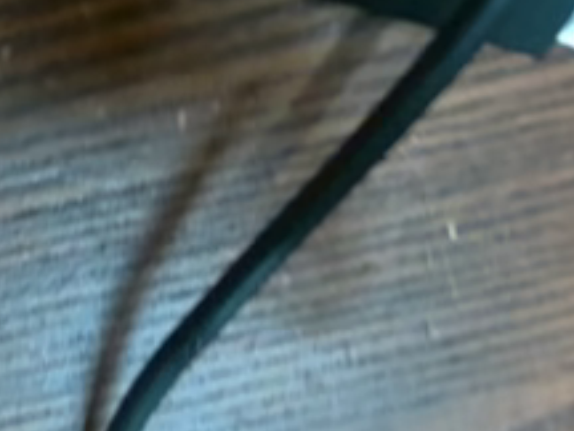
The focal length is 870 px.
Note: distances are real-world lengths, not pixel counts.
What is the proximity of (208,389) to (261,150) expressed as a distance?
0.117 ft

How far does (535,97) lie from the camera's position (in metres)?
0.114

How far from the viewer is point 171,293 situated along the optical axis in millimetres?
113

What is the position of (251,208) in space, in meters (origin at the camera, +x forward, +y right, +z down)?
(0.111, -0.005, -0.001)

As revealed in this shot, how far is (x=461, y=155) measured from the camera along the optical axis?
0.378ft

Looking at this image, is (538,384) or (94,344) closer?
(94,344)

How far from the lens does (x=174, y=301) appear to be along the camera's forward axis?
113mm

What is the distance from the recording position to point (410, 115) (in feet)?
0.323

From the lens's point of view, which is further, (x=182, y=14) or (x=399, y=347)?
(x=399, y=347)

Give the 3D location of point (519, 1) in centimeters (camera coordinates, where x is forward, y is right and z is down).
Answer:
(9.8, 2.3, -2.1)

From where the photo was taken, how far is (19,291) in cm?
10.7

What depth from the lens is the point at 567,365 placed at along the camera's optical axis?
134mm

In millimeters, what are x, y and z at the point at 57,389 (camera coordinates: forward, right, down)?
(114, -31, 24)

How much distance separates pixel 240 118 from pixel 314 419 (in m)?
0.048

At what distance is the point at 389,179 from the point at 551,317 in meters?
0.034

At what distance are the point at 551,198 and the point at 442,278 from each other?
0.65 inches

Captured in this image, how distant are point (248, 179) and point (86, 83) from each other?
2.3 centimetres

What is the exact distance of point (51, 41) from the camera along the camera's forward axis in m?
0.096

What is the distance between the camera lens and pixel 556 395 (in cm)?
13.6

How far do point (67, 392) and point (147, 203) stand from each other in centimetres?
3.0
